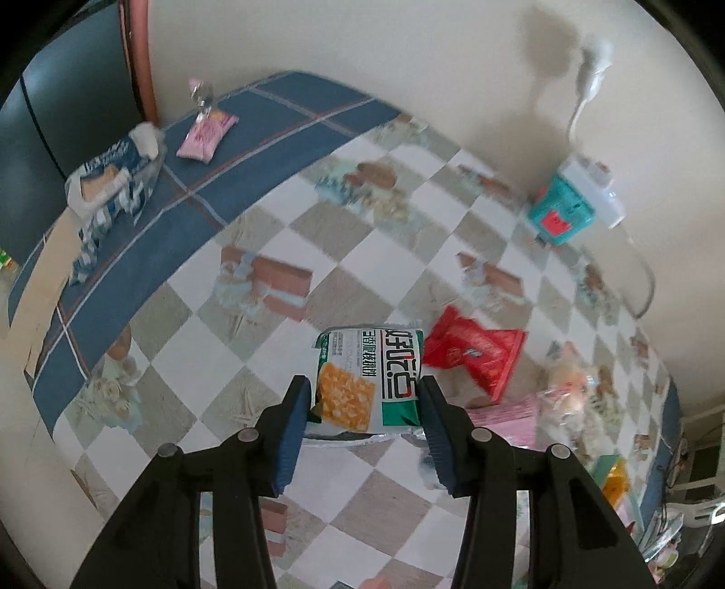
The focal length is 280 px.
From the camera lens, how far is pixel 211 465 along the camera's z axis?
0.206 feet

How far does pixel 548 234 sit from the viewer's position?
347 mm

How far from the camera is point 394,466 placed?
0.661 ft

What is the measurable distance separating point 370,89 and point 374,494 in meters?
0.599

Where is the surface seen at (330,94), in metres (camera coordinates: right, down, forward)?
(-0.055, -0.387, 0.386)

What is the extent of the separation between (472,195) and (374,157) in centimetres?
14.4

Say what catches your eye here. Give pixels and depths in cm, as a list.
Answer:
- checkered cloth (399, 254): 27.7 cm

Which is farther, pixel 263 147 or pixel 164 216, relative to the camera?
pixel 263 147

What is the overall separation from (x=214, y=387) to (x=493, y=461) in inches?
8.09

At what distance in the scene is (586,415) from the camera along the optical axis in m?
0.223

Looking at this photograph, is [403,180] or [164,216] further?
[403,180]

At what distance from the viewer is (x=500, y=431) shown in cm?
19.2

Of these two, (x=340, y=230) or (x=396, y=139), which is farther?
(x=396, y=139)

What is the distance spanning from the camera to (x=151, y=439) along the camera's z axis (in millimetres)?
164

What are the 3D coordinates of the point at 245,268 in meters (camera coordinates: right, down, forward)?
(-0.106, -0.039, 0.238)

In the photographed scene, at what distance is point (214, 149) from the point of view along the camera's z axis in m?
0.273

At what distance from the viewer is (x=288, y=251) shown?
0.253 meters

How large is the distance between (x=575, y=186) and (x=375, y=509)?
17.57 inches
